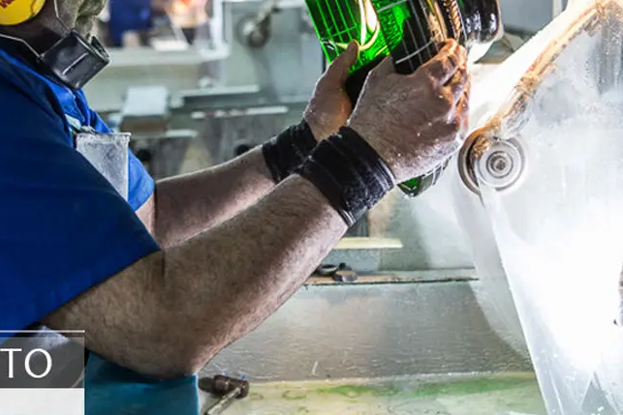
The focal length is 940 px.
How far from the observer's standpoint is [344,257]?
82.0 inches

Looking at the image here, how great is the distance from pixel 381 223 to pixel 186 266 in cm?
125

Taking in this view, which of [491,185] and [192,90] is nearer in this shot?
[491,185]

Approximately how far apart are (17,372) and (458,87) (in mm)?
725

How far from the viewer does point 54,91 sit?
4.69 feet

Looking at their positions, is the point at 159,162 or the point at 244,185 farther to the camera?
the point at 159,162

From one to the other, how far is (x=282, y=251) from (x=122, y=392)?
260 millimetres

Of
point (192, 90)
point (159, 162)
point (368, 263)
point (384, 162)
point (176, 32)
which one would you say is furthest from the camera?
point (176, 32)

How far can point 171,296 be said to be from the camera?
1103 millimetres

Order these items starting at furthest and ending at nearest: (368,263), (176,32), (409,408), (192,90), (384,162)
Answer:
1. (176,32)
2. (192,90)
3. (368,263)
4. (409,408)
5. (384,162)

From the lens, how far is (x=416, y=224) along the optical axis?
7.26 ft

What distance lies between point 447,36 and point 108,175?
0.60 m

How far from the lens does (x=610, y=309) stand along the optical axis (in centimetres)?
134

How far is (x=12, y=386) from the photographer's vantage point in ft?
4.12

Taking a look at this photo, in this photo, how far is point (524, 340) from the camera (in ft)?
5.88

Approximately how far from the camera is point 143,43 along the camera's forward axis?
9.84 m

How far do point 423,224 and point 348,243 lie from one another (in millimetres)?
195

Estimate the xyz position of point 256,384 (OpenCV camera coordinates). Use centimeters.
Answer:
(-10, 32, 174)

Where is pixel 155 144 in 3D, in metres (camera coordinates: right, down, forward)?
(-0.79, -0.32, 4.74)

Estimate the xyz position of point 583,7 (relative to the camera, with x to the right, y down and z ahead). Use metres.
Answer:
(0.42, -0.31, 1.46)

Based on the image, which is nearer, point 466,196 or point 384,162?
point 384,162

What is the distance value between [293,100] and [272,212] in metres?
4.70

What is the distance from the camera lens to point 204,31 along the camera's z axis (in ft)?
37.1
